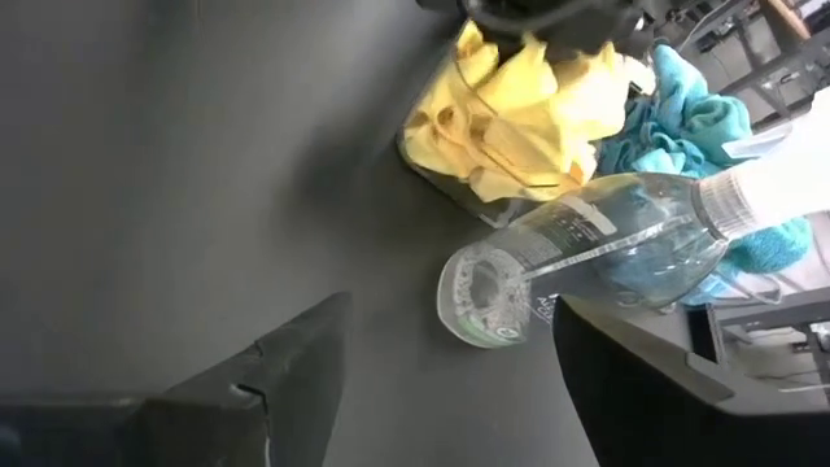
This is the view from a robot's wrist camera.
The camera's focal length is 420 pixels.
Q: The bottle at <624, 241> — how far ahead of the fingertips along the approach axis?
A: 112 millimeters.
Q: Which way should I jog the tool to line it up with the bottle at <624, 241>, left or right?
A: Should be right.
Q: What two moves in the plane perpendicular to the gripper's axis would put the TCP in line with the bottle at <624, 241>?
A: Move 99 millimeters right and 25 millimeters down.
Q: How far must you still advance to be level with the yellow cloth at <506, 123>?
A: Roughly 215 millimeters ahead of the tips.
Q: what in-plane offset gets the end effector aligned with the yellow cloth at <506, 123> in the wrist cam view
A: Approximately 53 millimeters right and 25 millimeters up.
